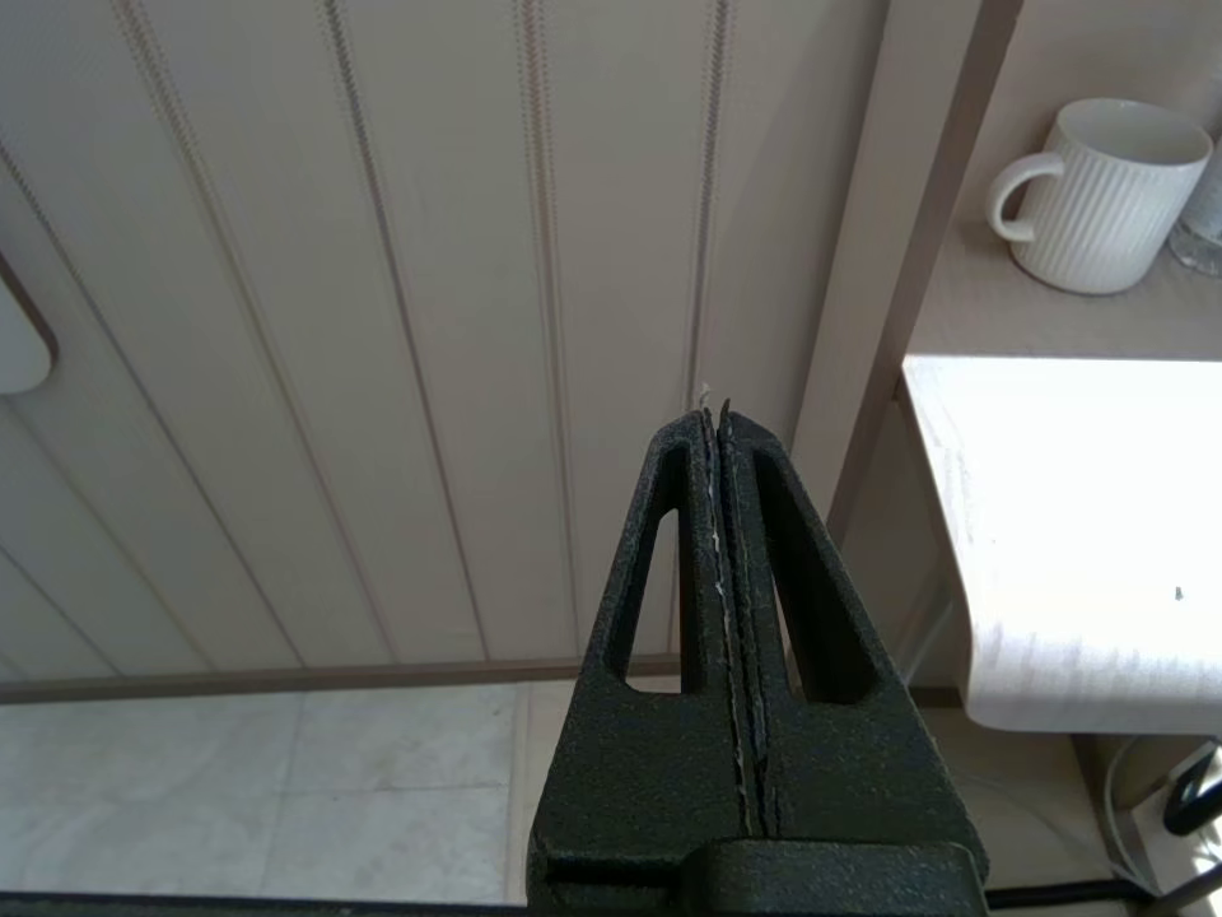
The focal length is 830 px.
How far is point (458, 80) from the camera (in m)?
0.575
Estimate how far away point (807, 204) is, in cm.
64.9
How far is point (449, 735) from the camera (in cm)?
115.0
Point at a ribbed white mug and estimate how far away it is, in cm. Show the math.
Pixel: (1100, 220)
Edges: (1041, 279), (1139, 101)
Size in pixels = sqrt((1139 - 1041)^2 + (279 - 101)^2) = 203 px
Real size ≈ 13.0 cm
Distance from the camera = focal length * real size / size in pixels = 830 * 13.0 / 203 = 53.2 cm
